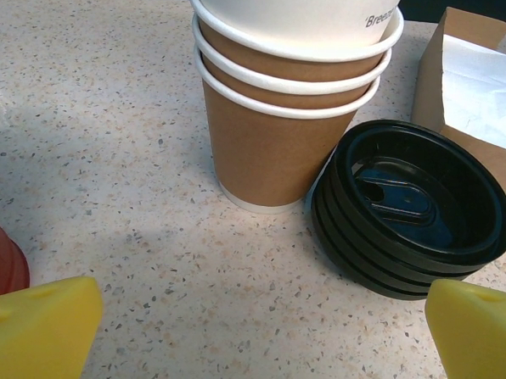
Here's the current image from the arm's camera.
Robot self-check: advance 54 cm in gripper direction; still short of the cardboard napkin box at [475, 82]? Write 1 for yes and 0 for no.
Answer:
0
left/right + up/down from the tool axis to the cardboard napkin box at [475, 82]
Measure in centimeters.
Answer:
Translate 18.1 cm to the right and 1.6 cm up.
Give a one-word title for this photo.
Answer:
Cups
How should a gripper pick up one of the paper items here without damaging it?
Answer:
Grip it gently around the side so the thin paper wall isn't crushed.
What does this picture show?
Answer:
A stack of brown and white paper cups stands beside a stack of black lids on a speckled countertop, with part of a cardboard box behind, a red object at the left edge and yellow gripper fingers in the lower corners.
